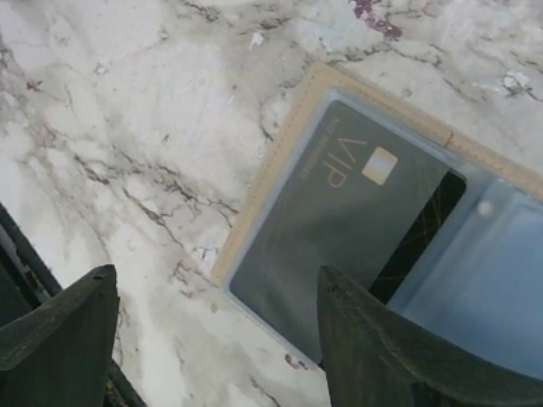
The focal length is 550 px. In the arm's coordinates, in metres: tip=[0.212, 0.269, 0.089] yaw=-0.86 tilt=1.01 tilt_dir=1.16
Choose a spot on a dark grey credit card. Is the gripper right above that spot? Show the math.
Dark grey credit card: pixel (364, 202)
Going straight down, the gripper lands at: (319, 259)
Error right in the image ≈ 0.018 m
Error up in the image ≈ 0.020 m
Image right, in the arm's axes = (cos(yaw), sin(yaw)) = (cos(-0.86), sin(-0.86)) = (0.652, -0.758)
Image up, in the arm's axes = (-sin(yaw), cos(yaw)) = (0.758, 0.652)
Move = error right × image right + error up × image up = 0.018 × (0.652, -0.758) + 0.020 × (0.758, 0.652) = (0.027, -0.001) m
Target = tip + move = (0.212, 0.269) + (0.027, -0.001) = (0.239, 0.268) m
Length of the move = √(0.027² + (-0.001)²) = 0.027 m
Lined up (within 0.02 m)? 0.027 ≥ 0.02, so no
